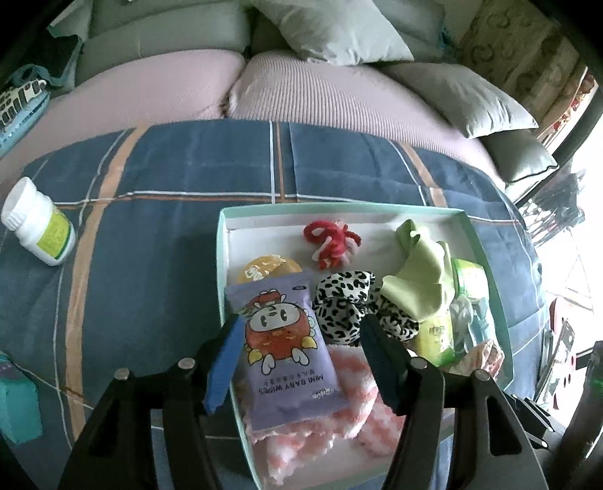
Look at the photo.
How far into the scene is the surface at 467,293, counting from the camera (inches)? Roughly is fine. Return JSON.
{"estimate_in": 8}

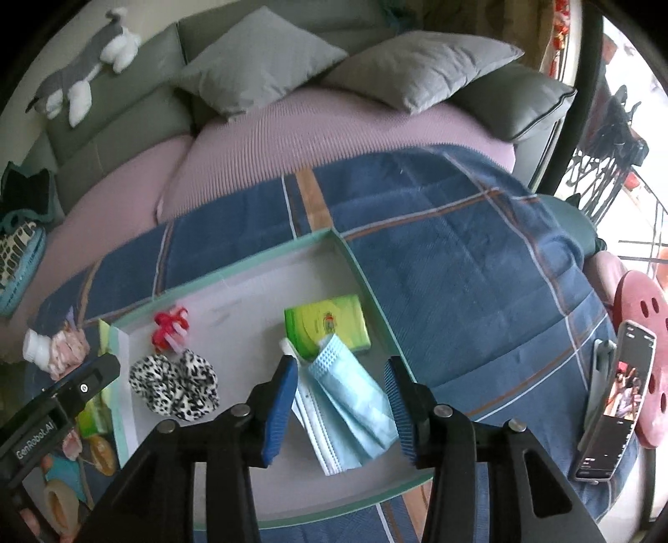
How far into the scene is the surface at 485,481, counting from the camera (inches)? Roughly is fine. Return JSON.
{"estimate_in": 6}

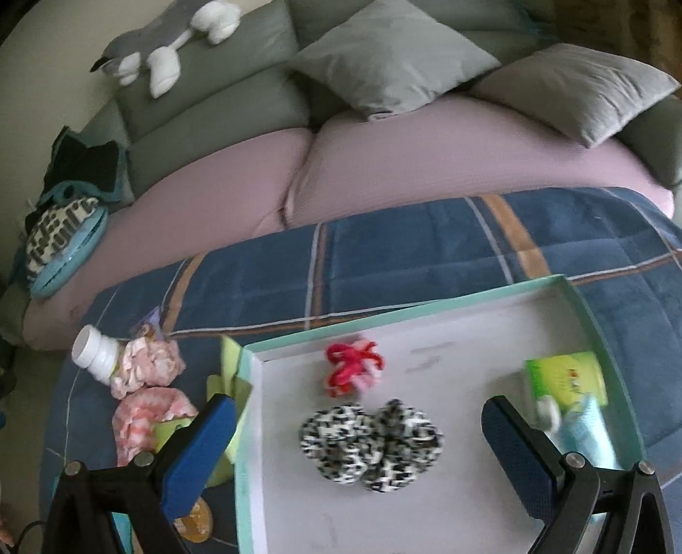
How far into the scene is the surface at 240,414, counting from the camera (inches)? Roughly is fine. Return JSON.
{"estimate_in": 8}

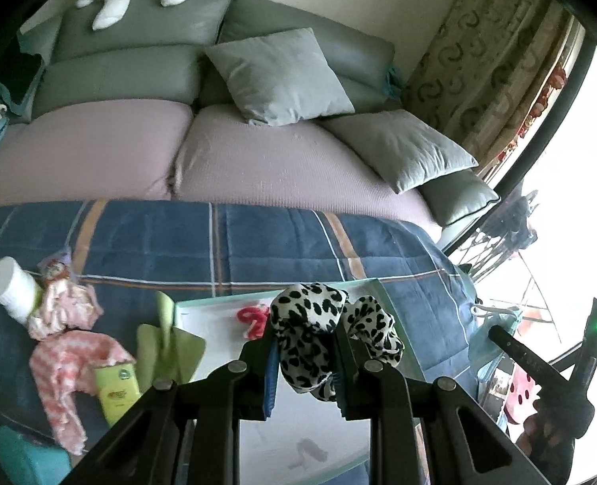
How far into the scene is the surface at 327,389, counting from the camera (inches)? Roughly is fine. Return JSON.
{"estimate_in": 4}

